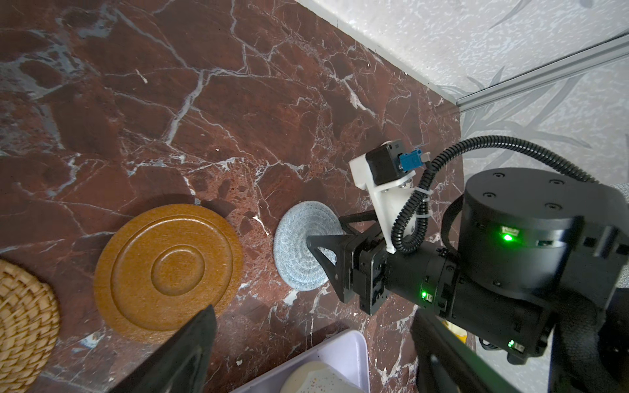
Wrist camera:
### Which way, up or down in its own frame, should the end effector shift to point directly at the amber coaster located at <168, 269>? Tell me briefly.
Move down.

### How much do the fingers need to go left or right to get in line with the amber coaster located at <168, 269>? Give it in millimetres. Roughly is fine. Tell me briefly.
Probably 124 millimetres left.

